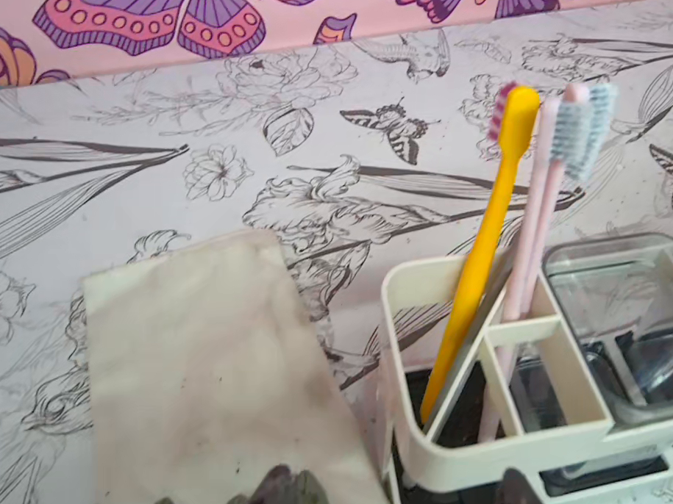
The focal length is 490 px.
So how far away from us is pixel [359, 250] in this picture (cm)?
36.2 cm or so.
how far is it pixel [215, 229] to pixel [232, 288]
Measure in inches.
Just about 2.5 in.
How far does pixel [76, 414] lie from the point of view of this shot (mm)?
Its depth is about 301 mm.
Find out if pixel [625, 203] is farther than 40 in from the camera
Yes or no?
no
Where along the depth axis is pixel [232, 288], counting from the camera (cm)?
Somewhere near 33.4 cm.
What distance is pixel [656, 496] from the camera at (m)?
0.250 m or so.
